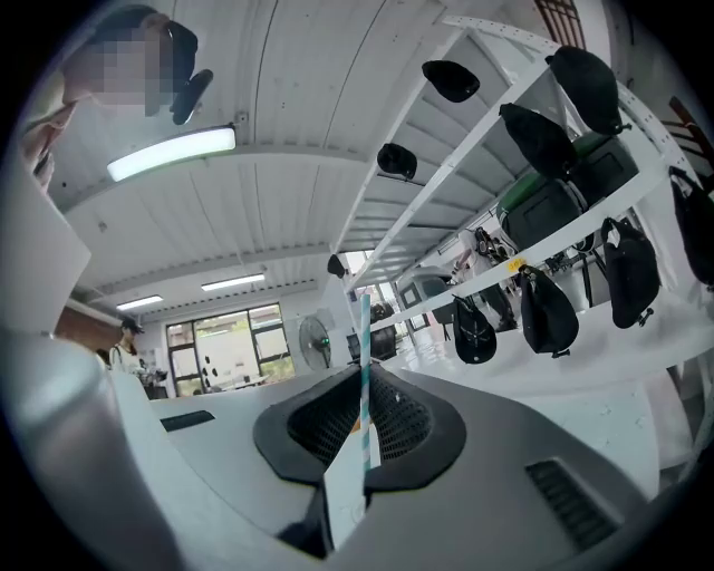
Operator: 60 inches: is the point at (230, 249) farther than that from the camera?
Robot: Yes.
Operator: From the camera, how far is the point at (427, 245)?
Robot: It's roughly 125.9 centimetres from the lens.
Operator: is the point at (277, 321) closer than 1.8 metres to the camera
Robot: No.
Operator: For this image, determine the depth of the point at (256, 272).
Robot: I'd estimate 328.9 centimetres.
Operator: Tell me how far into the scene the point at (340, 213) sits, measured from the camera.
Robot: It's 262.9 centimetres away.
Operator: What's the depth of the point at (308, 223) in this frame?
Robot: Somewhere near 258.6 centimetres.
